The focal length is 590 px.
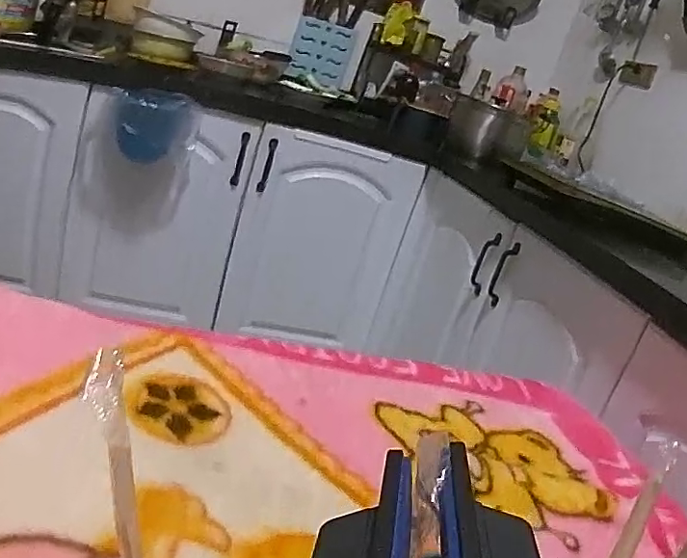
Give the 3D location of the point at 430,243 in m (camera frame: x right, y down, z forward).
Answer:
(0.197, -0.083, 1.353)

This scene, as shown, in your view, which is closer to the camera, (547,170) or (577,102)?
(547,170)

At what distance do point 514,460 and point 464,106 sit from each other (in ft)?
3.672

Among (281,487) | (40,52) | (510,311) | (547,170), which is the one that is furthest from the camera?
(547,170)

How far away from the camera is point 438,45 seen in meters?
1.776

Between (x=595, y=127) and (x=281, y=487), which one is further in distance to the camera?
(x=595, y=127)

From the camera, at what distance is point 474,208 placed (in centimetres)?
119.0

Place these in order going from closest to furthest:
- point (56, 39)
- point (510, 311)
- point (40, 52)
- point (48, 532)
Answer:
point (48, 532) < point (510, 311) < point (40, 52) < point (56, 39)

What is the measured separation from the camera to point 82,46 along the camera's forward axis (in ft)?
4.446

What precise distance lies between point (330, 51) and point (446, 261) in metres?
0.889

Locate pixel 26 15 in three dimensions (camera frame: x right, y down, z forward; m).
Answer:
(-0.938, -0.772, 1.432)

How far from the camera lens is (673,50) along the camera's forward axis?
1410mm

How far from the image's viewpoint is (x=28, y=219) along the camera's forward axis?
126.0 cm

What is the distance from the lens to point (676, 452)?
59.4 centimetres

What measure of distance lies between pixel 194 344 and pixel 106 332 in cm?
8.7

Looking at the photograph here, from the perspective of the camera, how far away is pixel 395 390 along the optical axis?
59.0cm

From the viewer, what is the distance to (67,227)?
1.294 metres

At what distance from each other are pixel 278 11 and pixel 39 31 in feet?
2.479

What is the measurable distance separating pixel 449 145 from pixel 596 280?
76.7 centimetres

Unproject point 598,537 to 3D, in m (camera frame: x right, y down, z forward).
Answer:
(0.213, 0.218, 0.435)

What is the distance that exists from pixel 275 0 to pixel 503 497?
1.657m

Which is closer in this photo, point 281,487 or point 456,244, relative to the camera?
point 281,487

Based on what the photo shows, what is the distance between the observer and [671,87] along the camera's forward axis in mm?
1402
